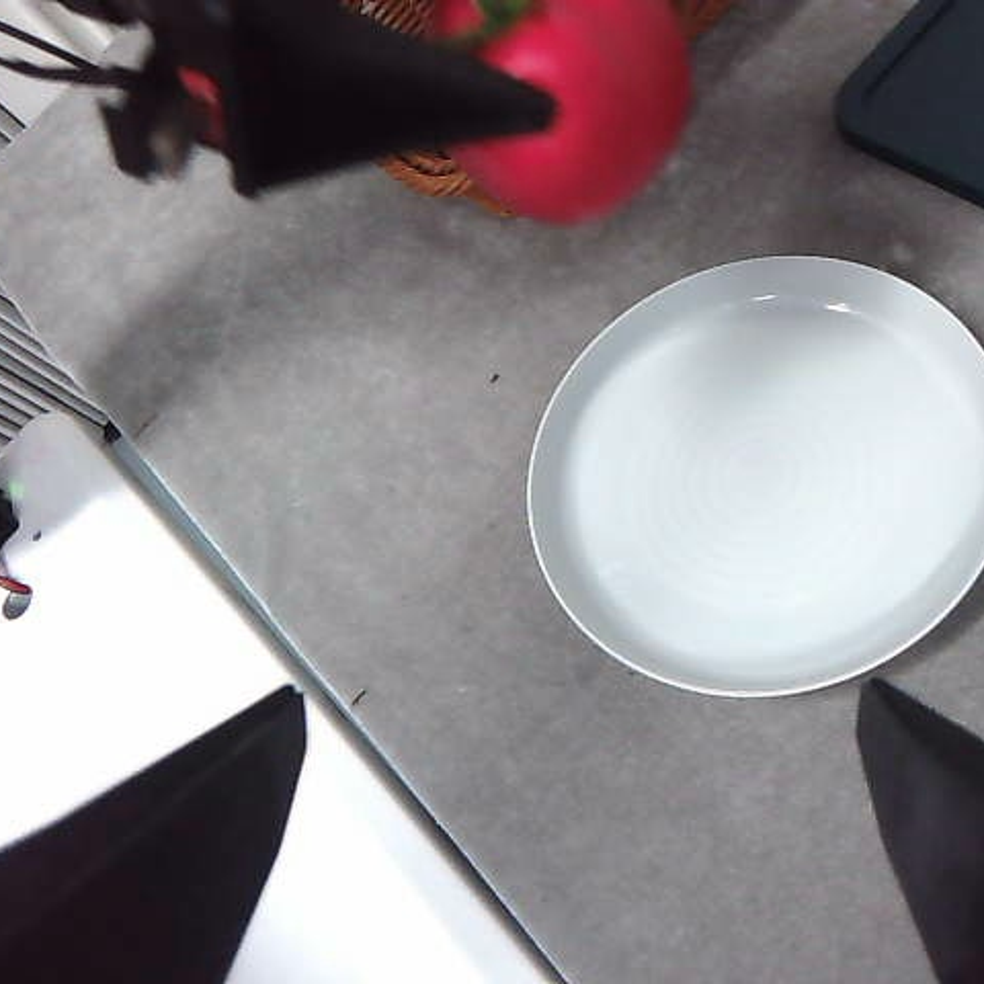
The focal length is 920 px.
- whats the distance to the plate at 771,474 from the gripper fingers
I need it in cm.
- approx. 25.7 cm
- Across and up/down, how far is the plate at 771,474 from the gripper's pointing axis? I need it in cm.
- 7.5 cm to the right, 5.5 cm down
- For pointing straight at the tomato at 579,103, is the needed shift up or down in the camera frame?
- up
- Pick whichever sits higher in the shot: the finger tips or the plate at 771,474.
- the plate at 771,474
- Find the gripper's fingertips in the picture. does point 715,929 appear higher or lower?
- lower
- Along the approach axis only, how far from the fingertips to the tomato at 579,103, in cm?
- approx. 17.6 cm
